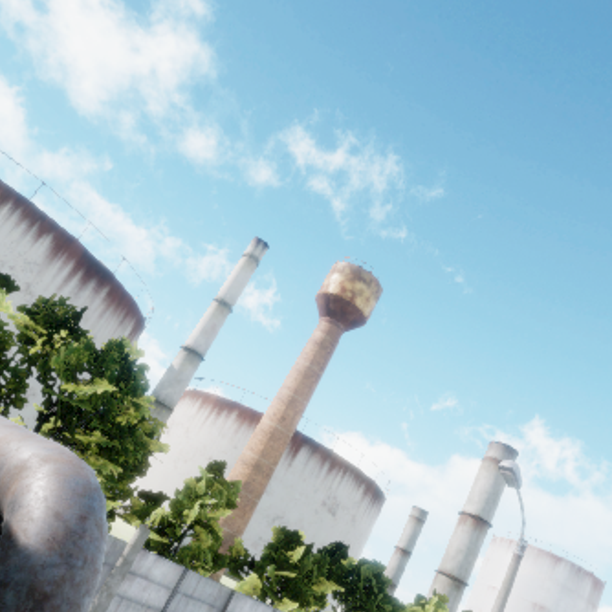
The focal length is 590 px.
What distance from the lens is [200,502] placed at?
92.9 ft

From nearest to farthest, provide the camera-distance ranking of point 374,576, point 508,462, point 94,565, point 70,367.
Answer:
point 94,565 < point 508,462 < point 70,367 < point 374,576

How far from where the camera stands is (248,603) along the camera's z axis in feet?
81.2

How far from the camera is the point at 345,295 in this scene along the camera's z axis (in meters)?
74.1

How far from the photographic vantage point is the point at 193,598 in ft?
75.1

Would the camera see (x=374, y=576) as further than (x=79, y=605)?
Yes

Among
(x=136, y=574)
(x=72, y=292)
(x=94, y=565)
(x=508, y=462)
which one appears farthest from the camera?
(x=72, y=292)

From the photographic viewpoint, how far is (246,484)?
213 feet

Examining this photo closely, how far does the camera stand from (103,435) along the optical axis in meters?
21.1

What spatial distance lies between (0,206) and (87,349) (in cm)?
6394

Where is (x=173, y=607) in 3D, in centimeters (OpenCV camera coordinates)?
(-530, 1219, 2227)

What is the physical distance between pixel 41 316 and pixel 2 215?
62.2 m

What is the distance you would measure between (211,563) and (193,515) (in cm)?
237

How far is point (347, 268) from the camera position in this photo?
76158mm

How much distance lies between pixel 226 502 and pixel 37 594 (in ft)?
87.5

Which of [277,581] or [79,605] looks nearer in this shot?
[79,605]

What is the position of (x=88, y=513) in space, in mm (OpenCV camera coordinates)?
(-1280, 1254, 3394)

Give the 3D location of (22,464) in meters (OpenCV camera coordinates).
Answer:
(-1.78, 1.03, 3.69)

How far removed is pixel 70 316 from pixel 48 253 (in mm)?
63219

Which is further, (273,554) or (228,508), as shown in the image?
(273,554)

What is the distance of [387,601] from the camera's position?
113 ft

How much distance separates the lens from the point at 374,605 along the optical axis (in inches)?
1342

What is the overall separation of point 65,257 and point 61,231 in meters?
3.29
